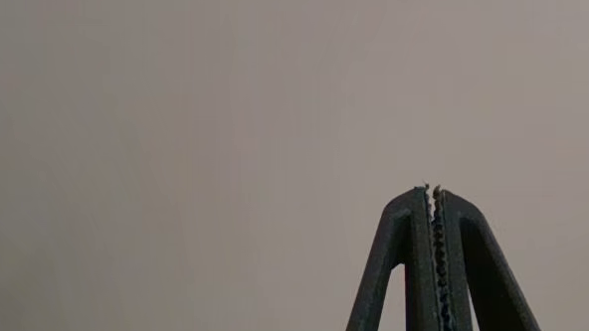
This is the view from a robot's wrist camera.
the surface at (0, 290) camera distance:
26 inches.
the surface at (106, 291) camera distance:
26 inches.
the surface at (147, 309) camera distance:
26 inches.
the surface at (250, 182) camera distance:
22 inches.
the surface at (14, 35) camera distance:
20 inches.
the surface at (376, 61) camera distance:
20 inches.
